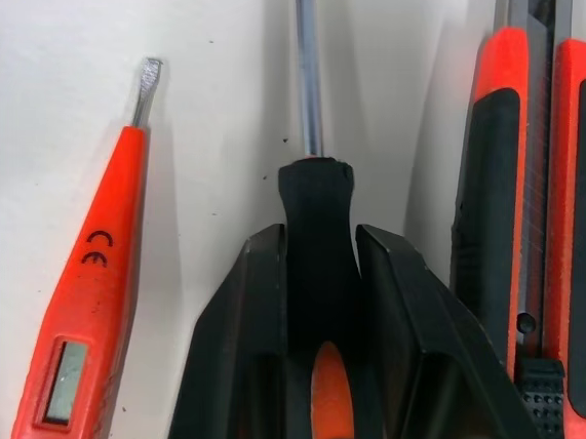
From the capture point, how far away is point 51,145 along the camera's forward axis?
0.099 m

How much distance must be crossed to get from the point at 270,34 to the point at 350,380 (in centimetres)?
8.8

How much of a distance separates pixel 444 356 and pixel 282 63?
0.082 m

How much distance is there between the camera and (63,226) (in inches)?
3.84

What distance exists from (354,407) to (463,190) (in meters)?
0.060

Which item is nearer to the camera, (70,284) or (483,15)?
(70,284)

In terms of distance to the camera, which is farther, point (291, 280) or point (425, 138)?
point (425, 138)

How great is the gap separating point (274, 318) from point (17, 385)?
0.228 ft

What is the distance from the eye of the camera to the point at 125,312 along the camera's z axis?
0.294ft

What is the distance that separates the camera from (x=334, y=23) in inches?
4.37

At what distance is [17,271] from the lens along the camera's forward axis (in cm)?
9.5

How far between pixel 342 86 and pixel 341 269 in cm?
5.1

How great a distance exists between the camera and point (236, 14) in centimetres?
10.8

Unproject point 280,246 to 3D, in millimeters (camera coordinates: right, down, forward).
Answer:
(-3, 6, 85)

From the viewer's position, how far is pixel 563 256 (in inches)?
3.74

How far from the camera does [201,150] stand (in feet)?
0.341

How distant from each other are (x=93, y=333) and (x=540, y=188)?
11.0 centimetres

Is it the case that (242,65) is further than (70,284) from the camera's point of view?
Yes

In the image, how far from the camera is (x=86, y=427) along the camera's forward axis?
0.265ft

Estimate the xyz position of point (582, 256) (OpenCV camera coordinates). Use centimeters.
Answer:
(6.8, 0.9, 9.5)

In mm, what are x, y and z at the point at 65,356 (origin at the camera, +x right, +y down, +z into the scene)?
(-47, 28, 82)
